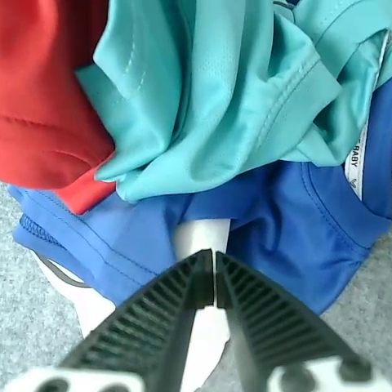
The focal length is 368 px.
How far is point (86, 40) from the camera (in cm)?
14.6
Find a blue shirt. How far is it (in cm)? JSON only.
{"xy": [300, 228], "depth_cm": 22.5}
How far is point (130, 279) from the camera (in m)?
0.161
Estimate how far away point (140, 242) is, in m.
0.163
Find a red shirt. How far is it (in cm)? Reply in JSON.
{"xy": [30, 90], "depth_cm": 12.3}
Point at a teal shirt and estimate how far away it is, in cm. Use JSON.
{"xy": [218, 90], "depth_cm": 14.4}
